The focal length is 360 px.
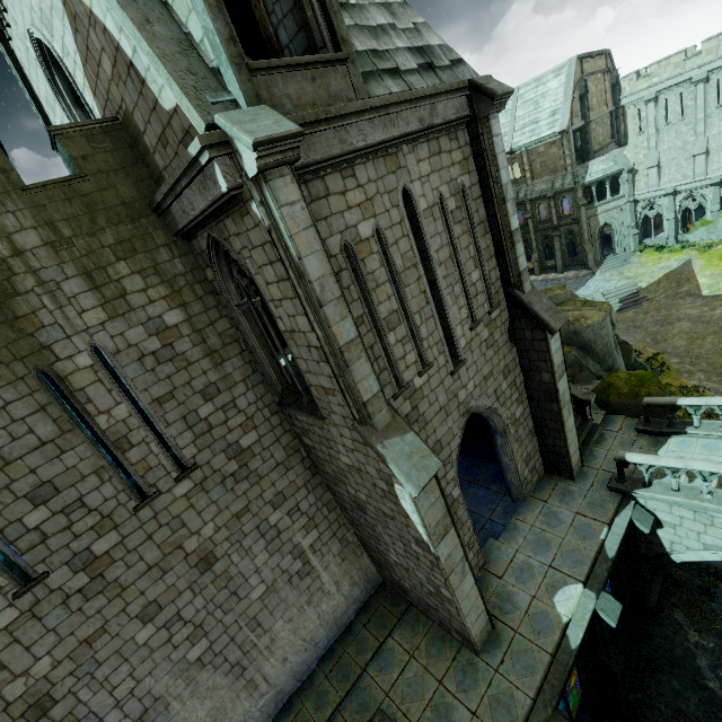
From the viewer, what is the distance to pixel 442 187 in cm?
880

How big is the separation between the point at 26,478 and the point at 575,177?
47215 mm

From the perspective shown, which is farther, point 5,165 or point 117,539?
point 117,539

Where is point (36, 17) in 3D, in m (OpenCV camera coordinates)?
(-6.84, -7.25, 7.62)

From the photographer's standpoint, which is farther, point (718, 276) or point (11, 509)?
point (718, 276)

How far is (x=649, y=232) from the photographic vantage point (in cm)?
4084

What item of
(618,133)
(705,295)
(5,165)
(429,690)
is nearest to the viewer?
(5,165)

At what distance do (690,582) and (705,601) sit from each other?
0.81 metres

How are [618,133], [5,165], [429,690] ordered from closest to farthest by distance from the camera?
1. [5,165]
2. [429,690]
3. [618,133]

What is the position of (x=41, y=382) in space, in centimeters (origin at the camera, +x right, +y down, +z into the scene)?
(-614, 42, 693)

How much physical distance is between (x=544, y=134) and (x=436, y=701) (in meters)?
46.9

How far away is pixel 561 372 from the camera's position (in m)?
11.5

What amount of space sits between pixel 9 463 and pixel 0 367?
1.80 meters

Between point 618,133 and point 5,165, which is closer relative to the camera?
point 5,165

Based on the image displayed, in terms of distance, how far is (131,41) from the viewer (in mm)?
5559

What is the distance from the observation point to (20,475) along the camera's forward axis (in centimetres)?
685

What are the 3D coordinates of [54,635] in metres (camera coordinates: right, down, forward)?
(-6.15, 5.51, 7.25)

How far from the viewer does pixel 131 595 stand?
802cm

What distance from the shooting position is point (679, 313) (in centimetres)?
2927

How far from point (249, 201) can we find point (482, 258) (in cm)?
678

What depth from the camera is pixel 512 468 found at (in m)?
12.3

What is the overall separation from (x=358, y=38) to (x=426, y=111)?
6.38 feet

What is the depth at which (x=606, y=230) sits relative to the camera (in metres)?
39.3
